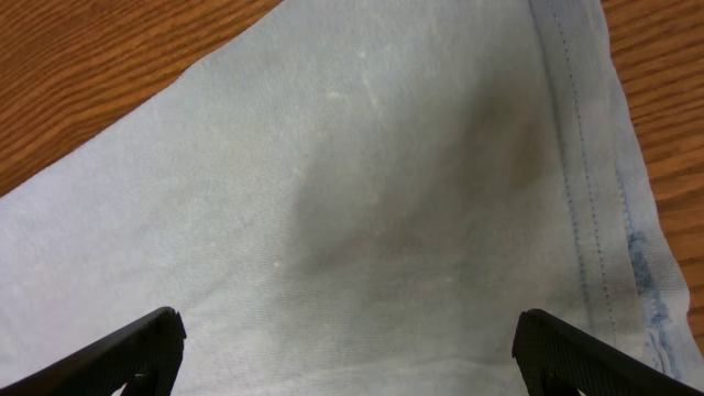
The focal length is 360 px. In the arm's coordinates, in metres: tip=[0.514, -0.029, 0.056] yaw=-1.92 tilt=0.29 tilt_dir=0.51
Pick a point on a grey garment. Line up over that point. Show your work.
Grey garment: at (370, 190)
Going straight down, the gripper lands at: (380, 247)
Offset right in the image ≈ -0.004 m
Offset up in the image ≈ 0.024 m
Image right, in the arm's axes = (cos(yaw), sin(yaw)) = (cos(-1.92), sin(-1.92)) = (-0.342, -0.940)
Image up, in the arm's axes = (-sin(yaw), cos(yaw)) = (0.940, -0.342)
Move = offset right * image right + offset up * image up = -0.004 * (-0.342, -0.940) + 0.024 * (0.940, -0.342) = (0.024, -0.004) m
New position = tip + move = (0.514, -0.029) + (0.024, -0.004) = (0.538, -0.033) m
Length of the move = sqrt(0.024^2 + (-0.004)^2) = 0.024 m
Lined up to begin with (within 0.02 m)? 0.024 >= 0.02, so no
